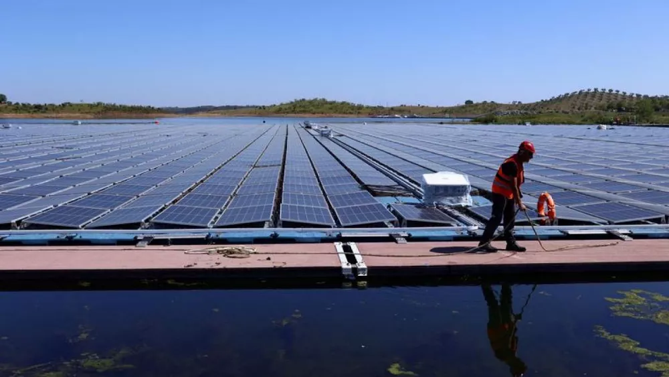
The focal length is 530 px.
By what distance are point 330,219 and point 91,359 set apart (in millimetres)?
6179

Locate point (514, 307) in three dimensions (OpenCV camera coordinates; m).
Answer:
(2.67, 1.76, 7.82)

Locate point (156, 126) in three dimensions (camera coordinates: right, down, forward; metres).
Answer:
(-25.82, -9.04, 76.69)

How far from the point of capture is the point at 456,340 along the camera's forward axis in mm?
6734

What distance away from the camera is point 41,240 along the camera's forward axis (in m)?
10.2

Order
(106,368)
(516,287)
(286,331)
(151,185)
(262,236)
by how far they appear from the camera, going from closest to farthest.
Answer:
(106,368) → (286,331) → (516,287) → (262,236) → (151,185)

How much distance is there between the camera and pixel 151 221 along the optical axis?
11094 millimetres

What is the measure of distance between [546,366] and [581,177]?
14.9 meters

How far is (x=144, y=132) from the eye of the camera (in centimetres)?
5447

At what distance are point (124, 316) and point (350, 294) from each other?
10.9 feet

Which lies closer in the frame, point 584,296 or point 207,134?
point 584,296

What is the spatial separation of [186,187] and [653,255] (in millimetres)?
12119

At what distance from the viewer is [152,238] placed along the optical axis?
33.8ft

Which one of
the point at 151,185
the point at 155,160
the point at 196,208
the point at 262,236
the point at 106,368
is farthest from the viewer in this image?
the point at 155,160

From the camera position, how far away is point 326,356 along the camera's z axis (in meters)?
6.28

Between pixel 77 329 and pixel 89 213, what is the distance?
18.5ft

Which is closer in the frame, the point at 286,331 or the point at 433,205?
the point at 286,331

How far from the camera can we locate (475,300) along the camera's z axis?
8.02 m

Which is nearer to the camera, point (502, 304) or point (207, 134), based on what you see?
point (502, 304)

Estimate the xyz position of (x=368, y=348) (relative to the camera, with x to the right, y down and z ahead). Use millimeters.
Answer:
(423, 1963, 6477)

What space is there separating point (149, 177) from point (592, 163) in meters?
19.7

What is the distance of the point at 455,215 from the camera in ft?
41.3

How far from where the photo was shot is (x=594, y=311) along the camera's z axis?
768cm
